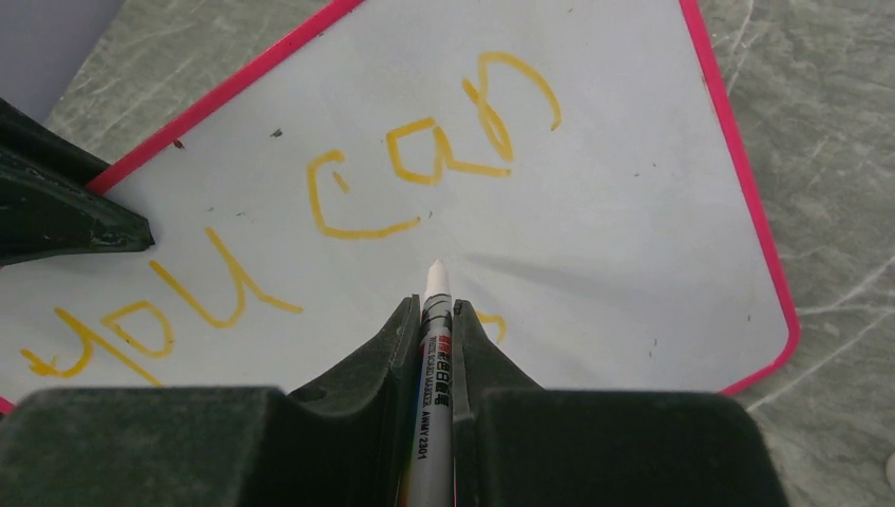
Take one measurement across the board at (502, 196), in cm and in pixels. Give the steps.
Real size ≈ 27.8 cm
Opposite edges: (116, 201), (757, 193)
Size in the image = √((757 − 116)² + (201 − 193)²) = 641 px
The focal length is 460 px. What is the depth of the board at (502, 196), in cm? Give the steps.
Depth = focal length × real size ÷ size in the image = 460 × 27.8 ÷ 641 = 20.0 cm
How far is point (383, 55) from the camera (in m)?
0.171
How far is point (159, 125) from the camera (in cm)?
44.7
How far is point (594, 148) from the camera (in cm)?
19.5
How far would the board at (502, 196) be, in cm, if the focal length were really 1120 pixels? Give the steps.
Depth = focal length × real size ÷ size in the image = 1120 × 27.8 ÷ 641 = 48.6 cm
